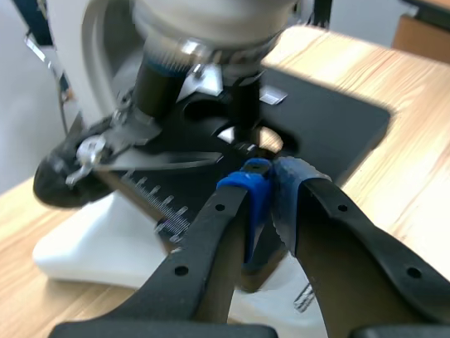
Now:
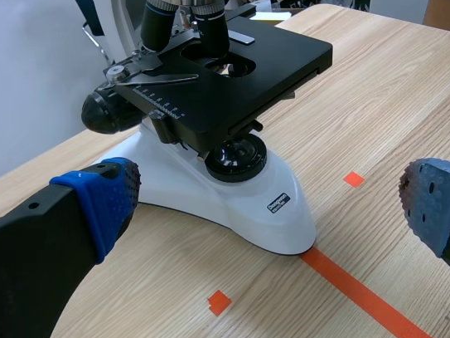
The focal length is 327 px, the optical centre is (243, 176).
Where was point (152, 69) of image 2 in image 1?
[145, 141]
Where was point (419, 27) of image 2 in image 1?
[405, 57]
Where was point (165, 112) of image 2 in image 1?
[183, 227]
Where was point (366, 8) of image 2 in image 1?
[327, 24]
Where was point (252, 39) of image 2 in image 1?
[282, 97]
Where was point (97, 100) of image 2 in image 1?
[57, 167]
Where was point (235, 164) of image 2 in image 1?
hidden
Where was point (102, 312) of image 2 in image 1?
out of view
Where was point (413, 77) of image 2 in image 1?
[412, 113]
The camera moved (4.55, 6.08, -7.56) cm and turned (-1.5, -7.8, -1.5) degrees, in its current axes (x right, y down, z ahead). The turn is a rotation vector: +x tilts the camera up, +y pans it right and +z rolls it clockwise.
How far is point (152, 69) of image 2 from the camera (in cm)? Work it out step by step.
Same point in image 1: (145, 141)
Lens distortion: small
Without the rotation = (145, 141) rotated by (1.5, 7.8, 1.5) degrees = (193, 132)
Shift in y = 132 - 69 = 63 px
Pixels from centre = 132 - 176 = -44 px
Depth = (focal length * move down - pixels from centre * move ahead) / shift = (327 * 6.08 - (-44) * (-7.56)) / 63 = (1988.16 - 332.64) / 63 = 1655.52 / 63 = 26.3 cm
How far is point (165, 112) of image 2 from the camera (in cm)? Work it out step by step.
Same point in image 1: (183, 227)
Lens distortion: small
Without the rotation = (183, 227) rotated by (1.5, 7.8, 1.5) degrees = (227, 217)
Shift in y = 217 - 112 = 105 px
Pixels from centre = 217 - 176 = 41 px
Depth = (focal length * move down - pixels from centre * move ahead) / shift = (327 * 6.08 - 41 * (-7.56)) / 105 = (1988.16 - (-309.96)) / 105 = 2298.12 / 105 = 21.9 cm
